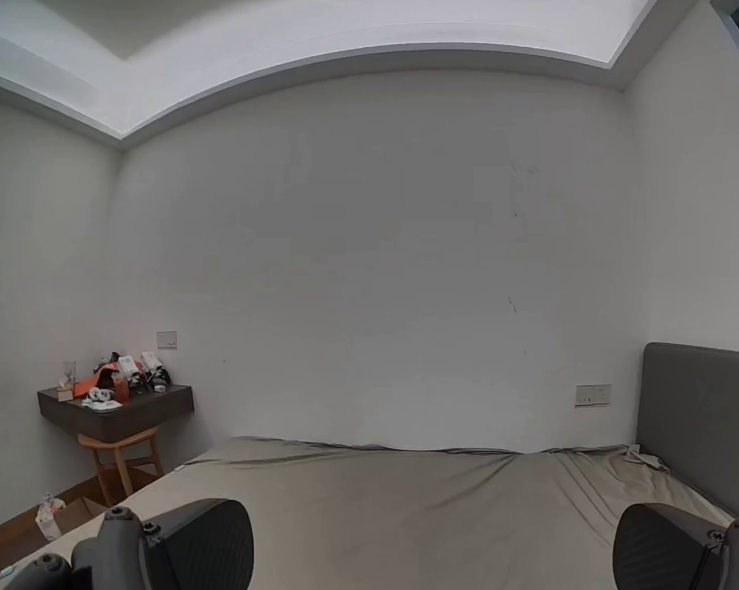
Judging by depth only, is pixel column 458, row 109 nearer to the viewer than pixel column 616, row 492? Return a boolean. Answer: False
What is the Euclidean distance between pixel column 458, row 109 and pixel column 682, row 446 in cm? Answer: 175 cm.
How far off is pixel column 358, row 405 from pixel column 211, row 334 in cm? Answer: 85 cm.
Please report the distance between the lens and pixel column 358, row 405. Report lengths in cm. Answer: 137 cm.
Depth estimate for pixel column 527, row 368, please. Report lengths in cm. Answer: 122 cm.
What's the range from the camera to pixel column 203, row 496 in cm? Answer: 88 cm.
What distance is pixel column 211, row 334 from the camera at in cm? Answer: 157 cm.
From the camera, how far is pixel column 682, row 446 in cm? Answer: 69 cm.
